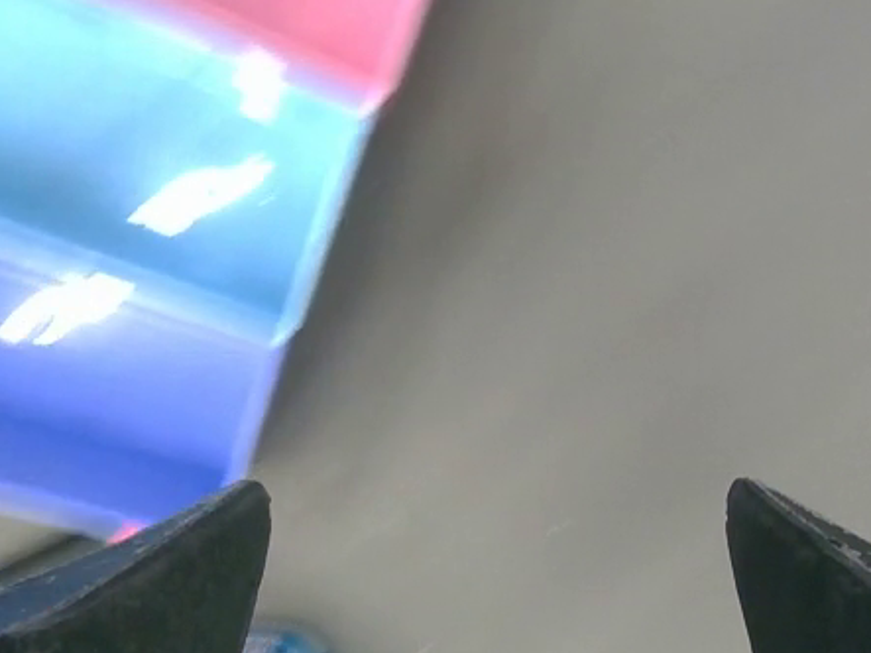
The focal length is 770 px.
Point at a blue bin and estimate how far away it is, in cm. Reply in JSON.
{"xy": [85, 128], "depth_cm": 27.0}
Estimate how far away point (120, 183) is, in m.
0.277
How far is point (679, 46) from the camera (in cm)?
29.9
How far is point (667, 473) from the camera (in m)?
0.342
